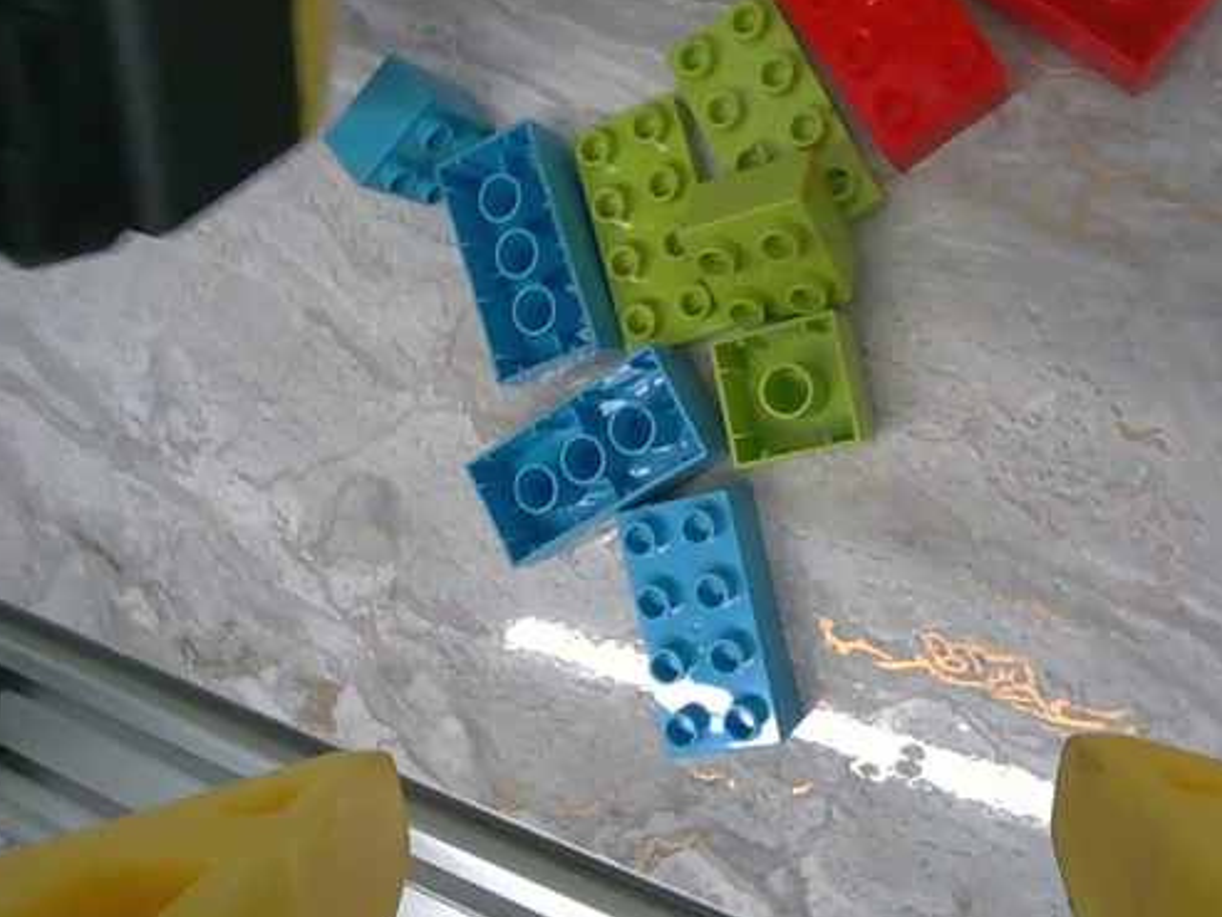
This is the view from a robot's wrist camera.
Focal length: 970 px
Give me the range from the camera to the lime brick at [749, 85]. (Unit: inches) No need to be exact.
10 inches
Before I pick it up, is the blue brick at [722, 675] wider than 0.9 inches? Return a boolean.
true
